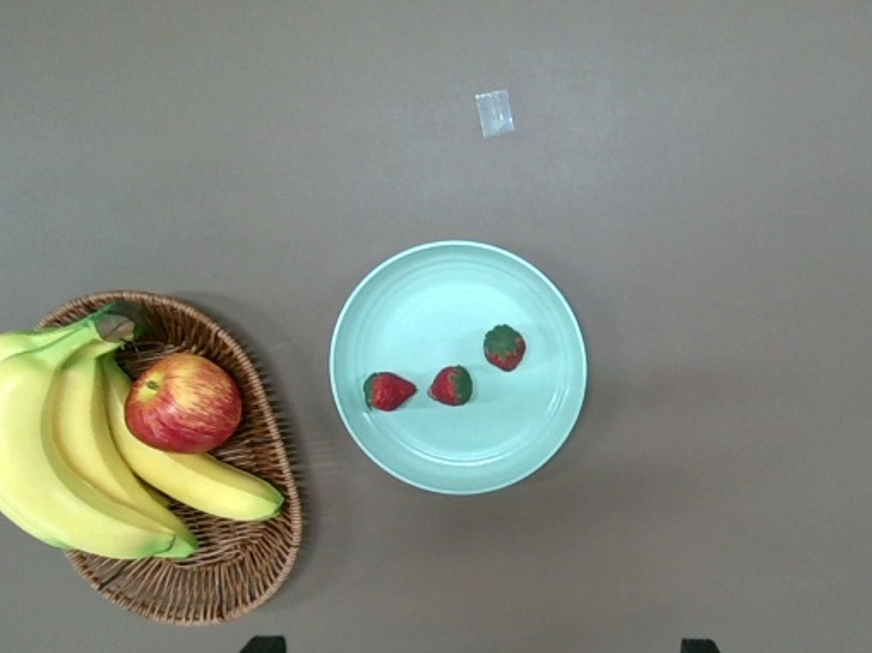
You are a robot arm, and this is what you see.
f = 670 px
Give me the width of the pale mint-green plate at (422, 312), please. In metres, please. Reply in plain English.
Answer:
0.198 metres or so.
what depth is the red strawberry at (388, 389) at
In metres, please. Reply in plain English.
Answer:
Looks like 0.509 metres.
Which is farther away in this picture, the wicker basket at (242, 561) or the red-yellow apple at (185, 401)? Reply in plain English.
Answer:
The wicker basket sits farther back.
